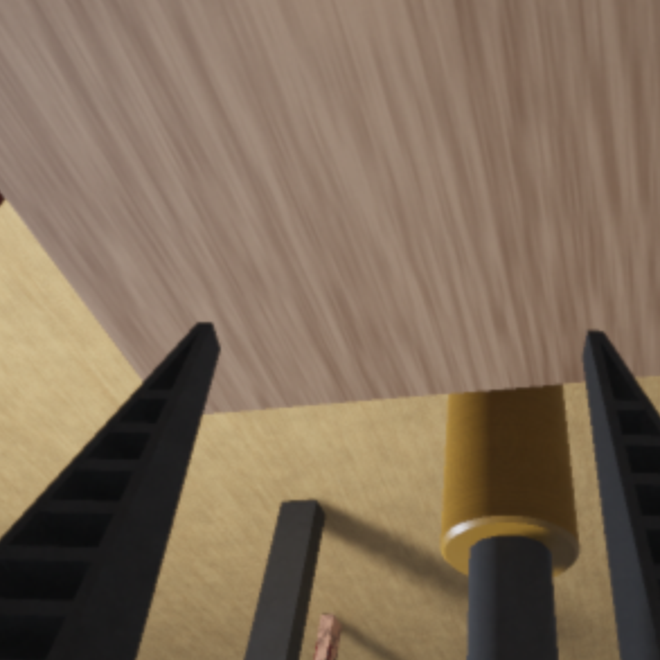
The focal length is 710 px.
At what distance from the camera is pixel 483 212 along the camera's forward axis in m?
0.292

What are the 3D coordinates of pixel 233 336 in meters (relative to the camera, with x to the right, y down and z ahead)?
(-0.048, 0.002, 0.380)

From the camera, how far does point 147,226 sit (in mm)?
330

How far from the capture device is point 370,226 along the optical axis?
12.13 inches

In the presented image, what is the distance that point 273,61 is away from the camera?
0.256 metres

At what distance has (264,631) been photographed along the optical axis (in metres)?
1.802

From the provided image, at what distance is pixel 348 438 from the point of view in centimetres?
175.6

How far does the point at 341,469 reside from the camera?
186.6 cm

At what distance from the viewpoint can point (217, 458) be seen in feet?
6.254

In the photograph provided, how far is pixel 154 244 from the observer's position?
1.109 ft
